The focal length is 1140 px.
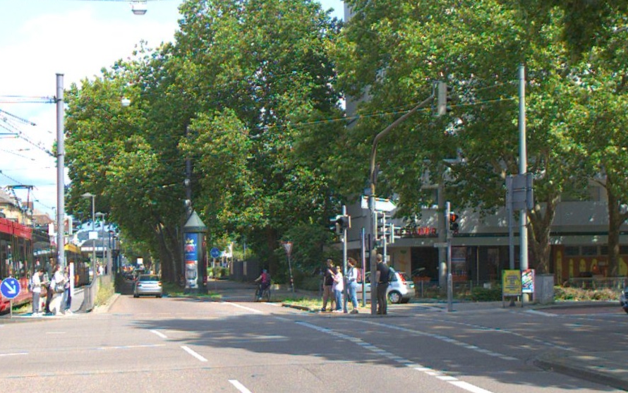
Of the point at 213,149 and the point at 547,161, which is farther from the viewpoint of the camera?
the point at 213,149

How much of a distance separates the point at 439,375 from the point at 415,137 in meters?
37.2

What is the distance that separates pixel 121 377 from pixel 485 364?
21.3 feet

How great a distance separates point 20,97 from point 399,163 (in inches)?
842

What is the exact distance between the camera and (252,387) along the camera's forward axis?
15350mm

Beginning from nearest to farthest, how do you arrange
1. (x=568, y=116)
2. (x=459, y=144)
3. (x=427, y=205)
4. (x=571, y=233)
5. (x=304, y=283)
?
(x=568, y=116) < (x=459, y=144) < (x=427, y=205) < (x=304, y=283) < (x=571, y=233)

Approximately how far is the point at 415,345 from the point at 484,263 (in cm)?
5035

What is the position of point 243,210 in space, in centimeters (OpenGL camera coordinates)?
(-479, -93, -7785)

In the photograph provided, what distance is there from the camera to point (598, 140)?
5437 cm

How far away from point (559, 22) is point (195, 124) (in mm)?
52115

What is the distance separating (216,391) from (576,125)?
36892mm

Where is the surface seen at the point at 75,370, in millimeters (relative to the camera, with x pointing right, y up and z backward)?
(-3724, -2586, -17498)

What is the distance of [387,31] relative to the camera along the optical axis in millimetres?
51802

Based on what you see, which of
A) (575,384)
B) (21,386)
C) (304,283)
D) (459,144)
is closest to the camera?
(21,386)

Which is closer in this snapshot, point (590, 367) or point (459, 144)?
point (590, 367)

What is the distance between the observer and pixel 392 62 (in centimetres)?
5488

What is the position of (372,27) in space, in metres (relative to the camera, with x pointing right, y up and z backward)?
(2.56, 7.11, -51.62)

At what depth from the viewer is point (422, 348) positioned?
2238 centimetres

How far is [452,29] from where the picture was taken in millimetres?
53511

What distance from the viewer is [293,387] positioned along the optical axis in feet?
50.2

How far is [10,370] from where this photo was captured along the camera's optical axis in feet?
57.1

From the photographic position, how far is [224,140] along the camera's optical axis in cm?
7383

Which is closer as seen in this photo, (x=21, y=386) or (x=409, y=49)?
(x=21, y=386)
